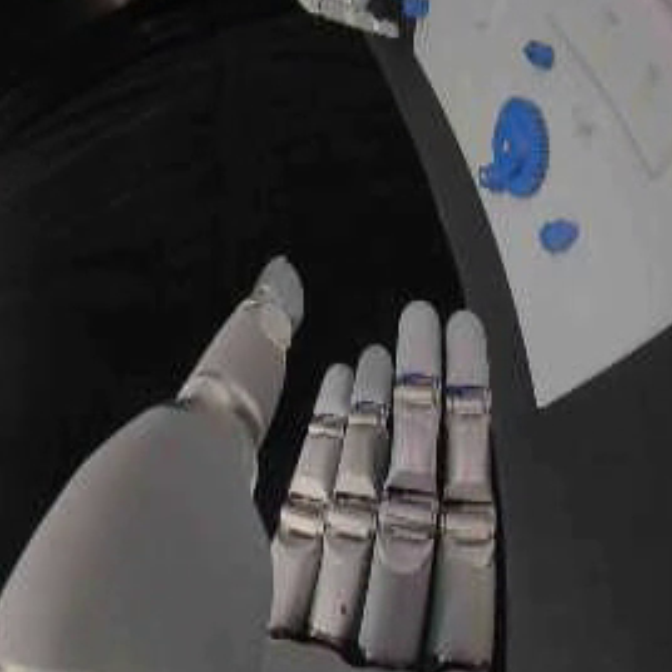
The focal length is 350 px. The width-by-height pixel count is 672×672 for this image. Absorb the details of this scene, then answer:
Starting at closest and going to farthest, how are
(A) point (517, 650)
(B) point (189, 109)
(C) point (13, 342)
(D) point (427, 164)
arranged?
1. (A) point (517, 650)
2. (D) point (427, 164)
3. (C) point (13, 342)
4. (B) point (189, 109)

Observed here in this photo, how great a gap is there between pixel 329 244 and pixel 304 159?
21.0cm

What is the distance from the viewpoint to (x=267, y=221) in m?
0.74

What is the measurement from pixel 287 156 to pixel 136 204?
0.40m

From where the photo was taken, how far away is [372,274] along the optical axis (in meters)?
0.69

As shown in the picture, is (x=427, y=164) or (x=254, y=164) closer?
(x=427, y=164)

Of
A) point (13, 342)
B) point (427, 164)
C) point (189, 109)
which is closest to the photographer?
point (427, 164)

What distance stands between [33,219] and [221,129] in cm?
66.0

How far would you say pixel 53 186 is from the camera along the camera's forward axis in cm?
83.9

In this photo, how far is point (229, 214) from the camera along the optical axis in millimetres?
752

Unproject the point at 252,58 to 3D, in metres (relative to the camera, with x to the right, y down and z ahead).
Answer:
(-0.207, -0.705, 0.948)

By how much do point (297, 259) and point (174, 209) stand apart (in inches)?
13.39

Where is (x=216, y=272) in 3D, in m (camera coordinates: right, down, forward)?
(-0.250, -0.118, 0.708)

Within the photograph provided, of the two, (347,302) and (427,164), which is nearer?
(427,164)

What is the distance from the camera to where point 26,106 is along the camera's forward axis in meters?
0.94

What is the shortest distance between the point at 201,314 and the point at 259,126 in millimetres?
450

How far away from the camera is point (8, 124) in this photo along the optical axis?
36.90 inches

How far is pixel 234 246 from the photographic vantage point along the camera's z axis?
72.5 cm

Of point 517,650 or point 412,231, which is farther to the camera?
point 412,231

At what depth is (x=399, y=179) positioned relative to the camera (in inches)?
29.77

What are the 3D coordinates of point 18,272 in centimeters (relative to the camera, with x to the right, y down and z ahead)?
(-93.0, -22.6, 73.7)

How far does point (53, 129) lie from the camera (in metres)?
0.94

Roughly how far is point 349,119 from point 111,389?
77.8cm
